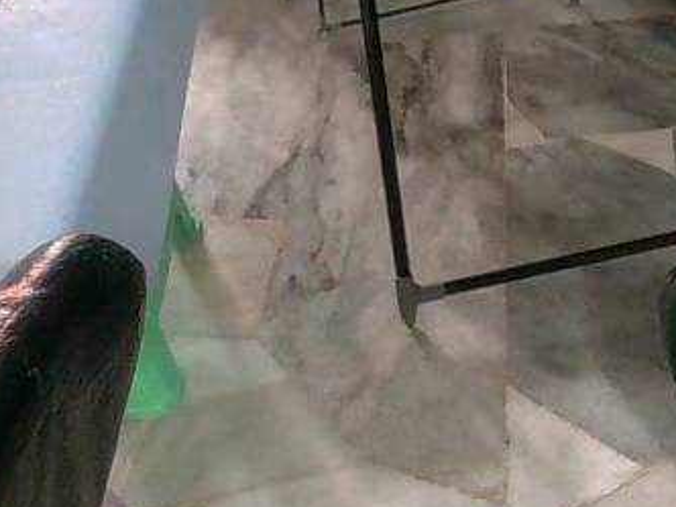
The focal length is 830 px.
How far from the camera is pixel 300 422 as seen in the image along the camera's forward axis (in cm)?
93.7

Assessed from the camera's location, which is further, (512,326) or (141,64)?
(512,326)

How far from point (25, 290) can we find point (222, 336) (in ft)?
3.115

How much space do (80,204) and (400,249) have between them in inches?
32.34

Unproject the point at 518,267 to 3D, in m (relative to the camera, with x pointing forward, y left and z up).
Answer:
(1.029, -0.226, -0.017)

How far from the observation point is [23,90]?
18.0 cm

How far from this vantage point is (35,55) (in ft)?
0.619

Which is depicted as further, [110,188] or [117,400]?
[110,188]

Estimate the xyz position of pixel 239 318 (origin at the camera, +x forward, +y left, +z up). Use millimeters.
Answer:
(1037, 123, -81)

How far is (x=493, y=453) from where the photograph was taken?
0.901 meters

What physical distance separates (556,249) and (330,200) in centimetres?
31.8

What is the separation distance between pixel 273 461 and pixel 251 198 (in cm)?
41.4

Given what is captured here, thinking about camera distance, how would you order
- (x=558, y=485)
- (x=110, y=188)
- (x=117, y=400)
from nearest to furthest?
1. (x=117, y=400)
2. (x=110, y=188)
3. (x=558, y=485)

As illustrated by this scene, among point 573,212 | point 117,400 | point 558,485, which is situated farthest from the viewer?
point 573,212

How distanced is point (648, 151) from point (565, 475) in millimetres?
555

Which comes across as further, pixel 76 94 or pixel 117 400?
pixel 76 94

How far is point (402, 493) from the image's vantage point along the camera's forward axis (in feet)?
2.870

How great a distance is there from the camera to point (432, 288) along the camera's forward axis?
1003 mm

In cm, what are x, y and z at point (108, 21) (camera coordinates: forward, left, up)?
(20.1, 5.6, 5.7)

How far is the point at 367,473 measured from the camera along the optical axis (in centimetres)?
89.2

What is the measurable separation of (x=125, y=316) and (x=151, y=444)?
87.5cm

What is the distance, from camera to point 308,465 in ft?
2.956

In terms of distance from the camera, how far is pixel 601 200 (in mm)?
1149
